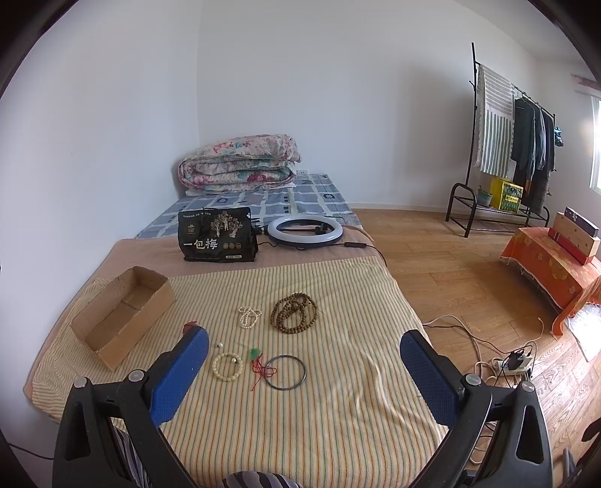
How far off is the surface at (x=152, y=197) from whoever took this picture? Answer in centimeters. About 100.2 cm
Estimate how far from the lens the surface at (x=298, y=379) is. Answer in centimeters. About 34.6 cm
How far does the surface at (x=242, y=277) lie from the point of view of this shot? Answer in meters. About 0.579 m
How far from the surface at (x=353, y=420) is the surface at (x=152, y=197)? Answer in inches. About 49.7 in
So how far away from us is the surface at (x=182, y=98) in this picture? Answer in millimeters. About 1122 mm
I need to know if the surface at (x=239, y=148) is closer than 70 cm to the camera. Nope
